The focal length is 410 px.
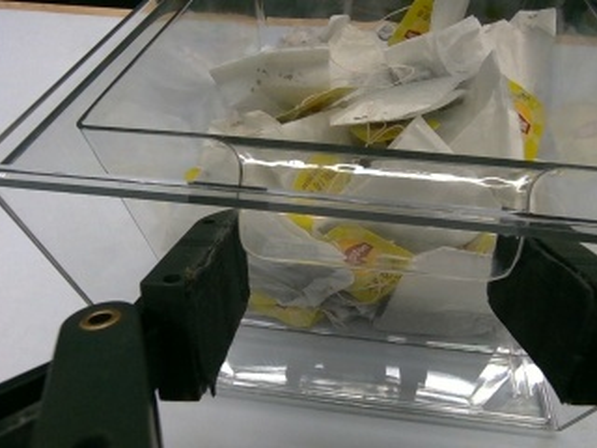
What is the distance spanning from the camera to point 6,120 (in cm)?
28.7

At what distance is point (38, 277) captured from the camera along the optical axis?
20.2 centimetres

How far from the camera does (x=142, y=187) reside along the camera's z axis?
0.208ft

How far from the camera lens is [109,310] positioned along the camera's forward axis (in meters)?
0.070

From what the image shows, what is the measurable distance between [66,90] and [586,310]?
117mm

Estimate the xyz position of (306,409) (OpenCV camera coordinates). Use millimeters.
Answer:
(4, 71, 155)

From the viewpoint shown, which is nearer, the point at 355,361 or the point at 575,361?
the point at 575,361

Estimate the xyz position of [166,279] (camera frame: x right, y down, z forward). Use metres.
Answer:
(-0.022, 0.009, 0.071)

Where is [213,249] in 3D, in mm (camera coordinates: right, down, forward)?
(-16, 5, 79)

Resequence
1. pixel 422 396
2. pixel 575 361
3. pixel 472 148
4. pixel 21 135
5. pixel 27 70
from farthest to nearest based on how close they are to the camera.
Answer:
pixel 27 70 > pixel 422 396 > pixel 472 148 > pixel 21 135 > pixel 575 361

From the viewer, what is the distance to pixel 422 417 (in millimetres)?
150

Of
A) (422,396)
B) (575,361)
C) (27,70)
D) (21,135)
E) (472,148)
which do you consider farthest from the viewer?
(27,70)

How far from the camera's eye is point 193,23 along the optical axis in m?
0.143

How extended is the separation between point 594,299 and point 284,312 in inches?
4.30

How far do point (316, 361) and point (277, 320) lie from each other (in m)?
0.024

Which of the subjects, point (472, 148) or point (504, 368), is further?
point (504, 368)

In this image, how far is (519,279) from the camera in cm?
8.3

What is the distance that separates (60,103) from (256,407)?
0.121 metres

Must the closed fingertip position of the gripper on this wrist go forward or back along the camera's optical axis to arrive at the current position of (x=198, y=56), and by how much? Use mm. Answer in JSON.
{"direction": "forward", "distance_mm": 36}

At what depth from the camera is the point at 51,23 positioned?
0.383 meters

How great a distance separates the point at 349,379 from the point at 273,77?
0.118m

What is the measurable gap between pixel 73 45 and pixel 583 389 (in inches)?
16.20

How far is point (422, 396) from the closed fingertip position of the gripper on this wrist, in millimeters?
80

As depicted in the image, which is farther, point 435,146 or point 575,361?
point 435,146

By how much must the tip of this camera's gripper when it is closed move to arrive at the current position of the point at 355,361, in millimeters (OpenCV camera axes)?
(4, 50, 53)

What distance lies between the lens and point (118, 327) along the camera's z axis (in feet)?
0.214

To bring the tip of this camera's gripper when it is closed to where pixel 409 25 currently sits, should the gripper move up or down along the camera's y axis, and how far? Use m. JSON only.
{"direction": "up", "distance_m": 0.108}
